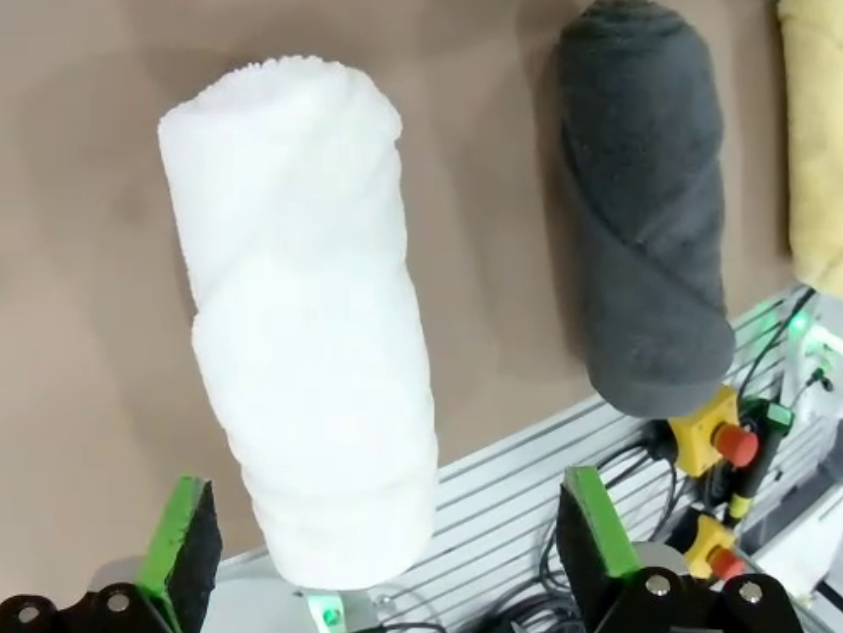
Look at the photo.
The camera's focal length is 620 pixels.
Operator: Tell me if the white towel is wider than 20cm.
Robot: Nope.
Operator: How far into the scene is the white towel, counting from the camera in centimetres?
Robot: 19.2
